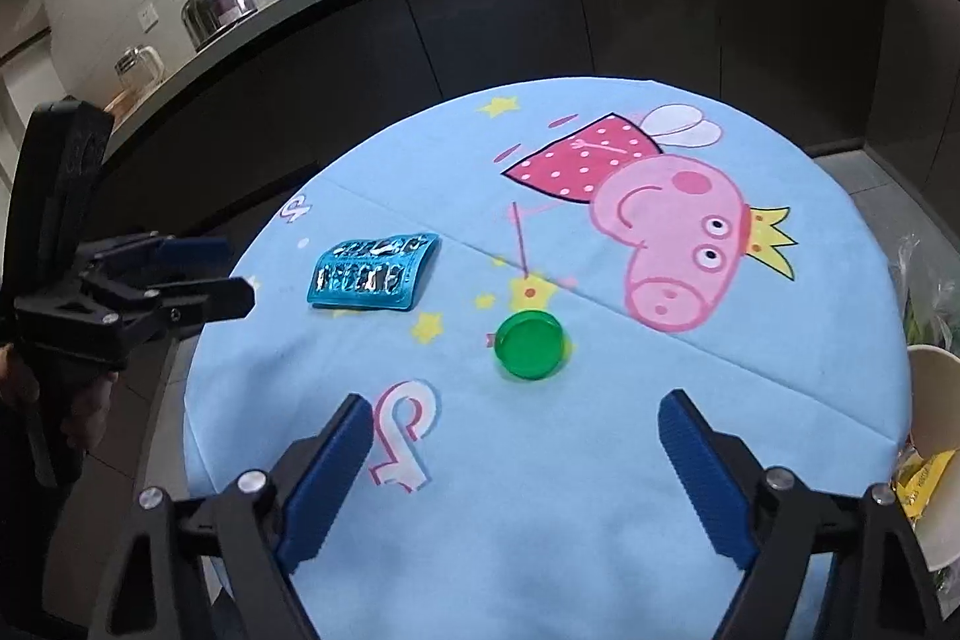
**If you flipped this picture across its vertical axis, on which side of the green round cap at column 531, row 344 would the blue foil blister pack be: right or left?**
right

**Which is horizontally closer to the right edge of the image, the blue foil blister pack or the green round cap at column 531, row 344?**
the green round cap

